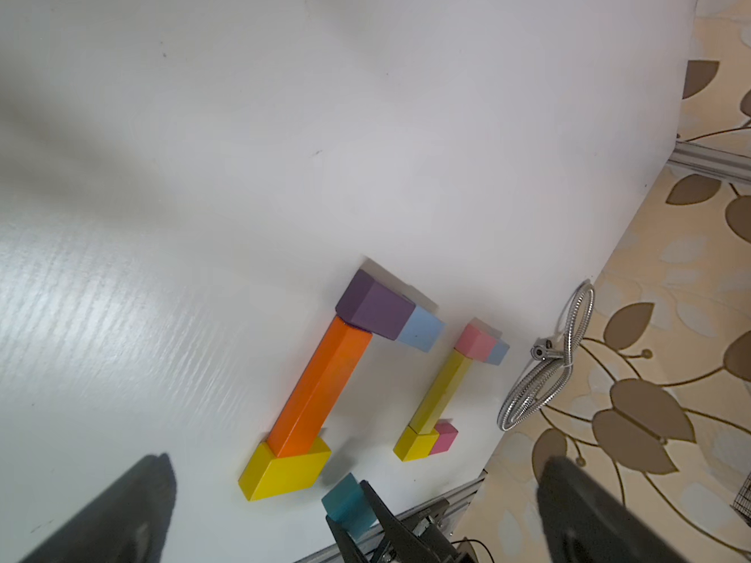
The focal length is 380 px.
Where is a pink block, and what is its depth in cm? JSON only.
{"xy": [446, 433], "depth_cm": 44.8}
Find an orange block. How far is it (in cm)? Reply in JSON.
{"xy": [341, 348], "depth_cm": 23.5}
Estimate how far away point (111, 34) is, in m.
0.112
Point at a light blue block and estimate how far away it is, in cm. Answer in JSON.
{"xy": [424, 327], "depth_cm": 29.2}
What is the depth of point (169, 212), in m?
0.144
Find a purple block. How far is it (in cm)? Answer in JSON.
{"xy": [371, 308], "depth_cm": 23.5}
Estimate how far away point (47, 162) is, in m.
0.115
